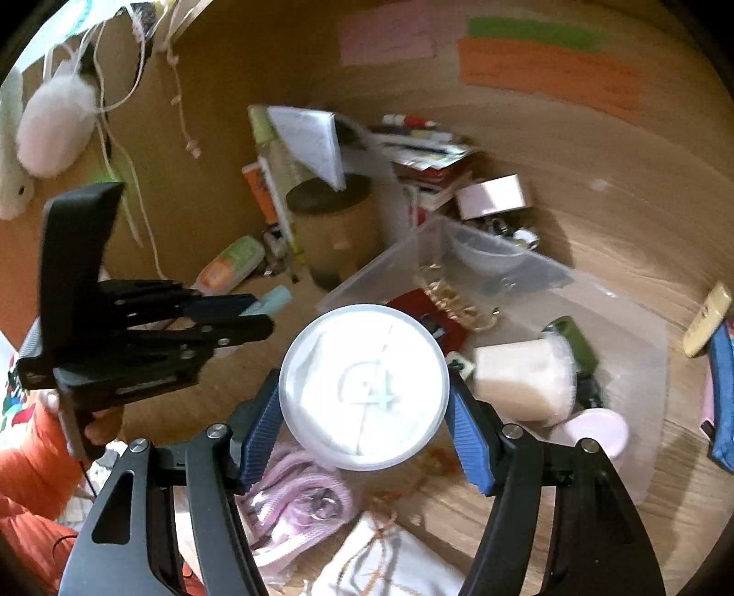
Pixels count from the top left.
- camera depth of the round white jar at x=363, y=387: 100 millimeters
- camera range to point x=453, y=511: 151 millimeters
- point x=386, y=346 distance to camera: 106 millimeters
